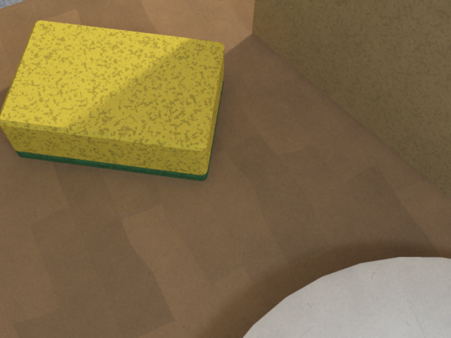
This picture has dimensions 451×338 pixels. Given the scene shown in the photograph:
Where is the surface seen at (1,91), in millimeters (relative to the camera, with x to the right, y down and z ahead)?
(-129, -45, 331)

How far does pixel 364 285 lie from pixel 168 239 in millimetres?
99

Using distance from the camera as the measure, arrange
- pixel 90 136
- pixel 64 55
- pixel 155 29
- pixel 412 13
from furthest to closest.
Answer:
1. pixel 155 29
2. pixel 64 55
3. pixel 90 136
4. pixel 412 13

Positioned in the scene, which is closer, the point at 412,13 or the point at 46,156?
the point at 412,13

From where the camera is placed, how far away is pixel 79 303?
0.900ft

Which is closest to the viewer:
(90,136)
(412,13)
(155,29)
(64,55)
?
(412,13)

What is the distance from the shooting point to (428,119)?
277mm

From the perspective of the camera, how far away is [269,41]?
0.344m

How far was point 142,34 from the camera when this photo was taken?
12.05 inches

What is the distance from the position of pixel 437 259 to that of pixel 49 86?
8.16 inches

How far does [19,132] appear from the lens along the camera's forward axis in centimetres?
28.5

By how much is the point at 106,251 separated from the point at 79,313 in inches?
1.28

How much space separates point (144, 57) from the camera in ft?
0.981

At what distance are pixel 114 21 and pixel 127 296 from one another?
0.175 m

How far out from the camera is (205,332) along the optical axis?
26.9cm

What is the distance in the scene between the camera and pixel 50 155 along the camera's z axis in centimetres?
30.5

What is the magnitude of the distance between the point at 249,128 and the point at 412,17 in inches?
4.35

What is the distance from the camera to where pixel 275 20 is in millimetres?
325

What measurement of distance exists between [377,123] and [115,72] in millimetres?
143

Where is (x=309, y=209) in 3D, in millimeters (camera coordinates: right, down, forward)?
(44, 21, 299)

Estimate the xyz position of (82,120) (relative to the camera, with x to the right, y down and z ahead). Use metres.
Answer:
(-0.070, -0.024, 0.280)

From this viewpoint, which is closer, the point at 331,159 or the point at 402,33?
the point at 402,33
